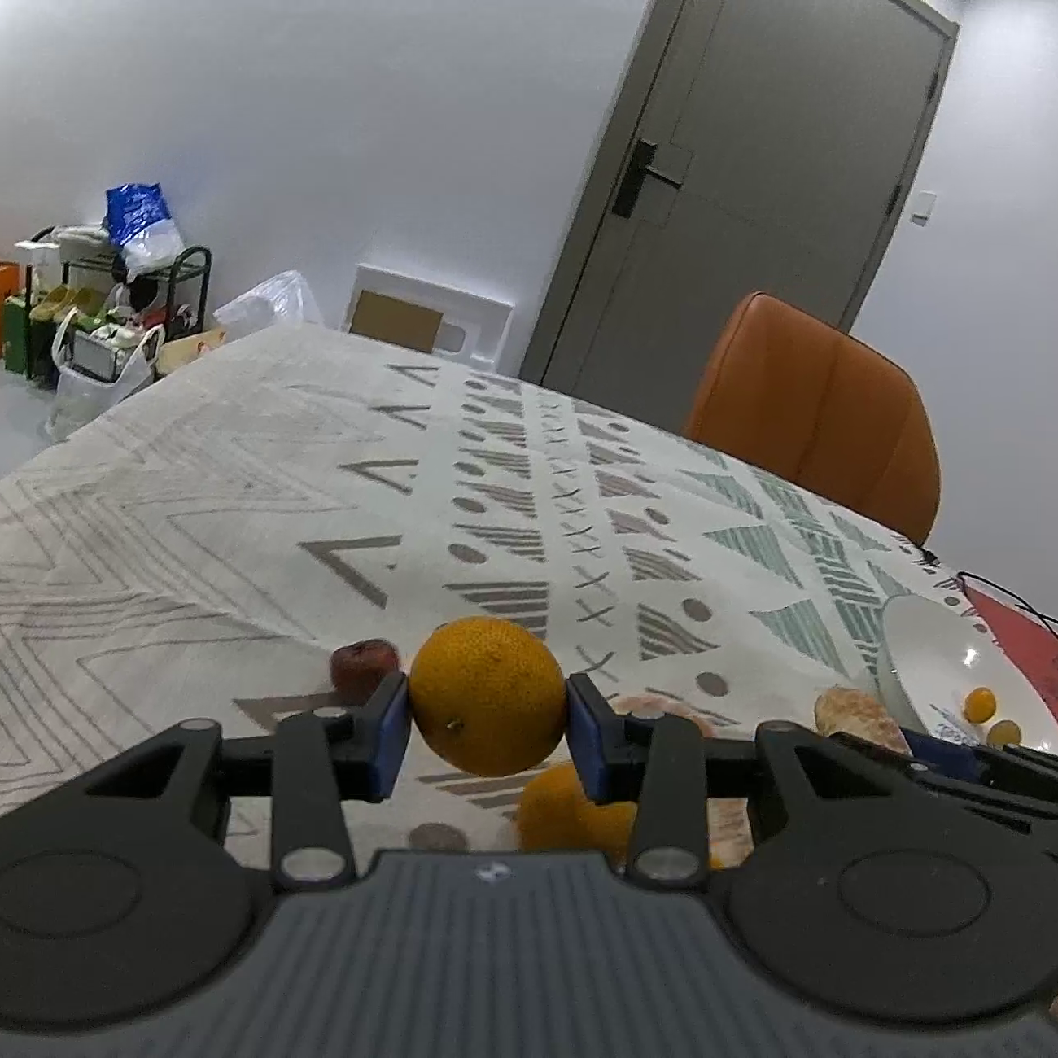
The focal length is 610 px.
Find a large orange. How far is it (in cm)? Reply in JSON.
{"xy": [486, 688], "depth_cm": 12.9}
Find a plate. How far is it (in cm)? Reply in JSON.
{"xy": [933, 659], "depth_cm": 33.3}
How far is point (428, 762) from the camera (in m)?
0.20
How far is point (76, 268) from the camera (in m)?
1.46
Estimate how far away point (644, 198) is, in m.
1.41
